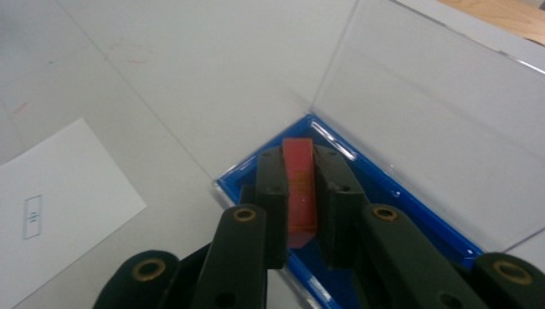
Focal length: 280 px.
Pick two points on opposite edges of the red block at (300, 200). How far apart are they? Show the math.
Actual size ≈ 4.2 cm
Opposite edges: (297, 137), (303, 245)
Size in the image = √((303 − 297)² + (245 − 137)²) = 108 px
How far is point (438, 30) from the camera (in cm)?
26.9
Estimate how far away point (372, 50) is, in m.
0.257
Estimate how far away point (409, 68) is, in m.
0.243
